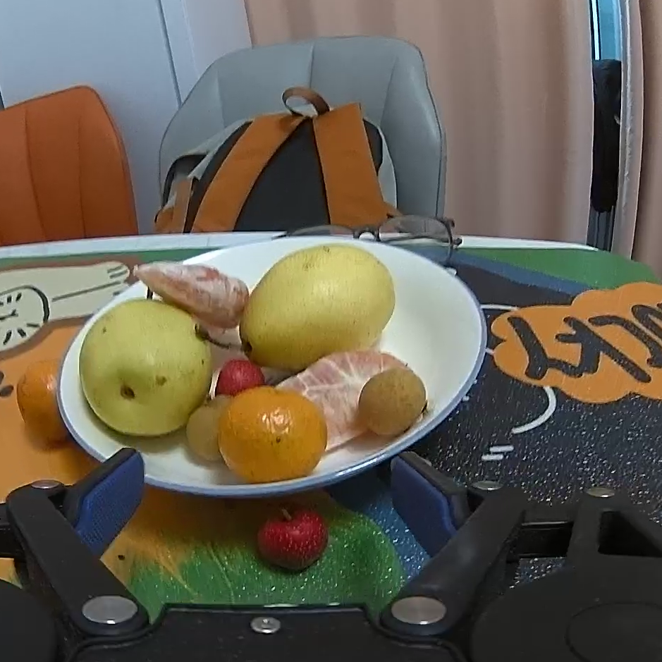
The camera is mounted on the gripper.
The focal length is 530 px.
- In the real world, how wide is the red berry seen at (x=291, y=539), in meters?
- about 0.025m
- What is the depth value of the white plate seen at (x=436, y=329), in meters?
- about 0.249m
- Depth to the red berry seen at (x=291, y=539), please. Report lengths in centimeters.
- about 17.4cm
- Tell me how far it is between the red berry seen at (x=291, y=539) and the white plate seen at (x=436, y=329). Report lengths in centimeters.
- about 12.9cm
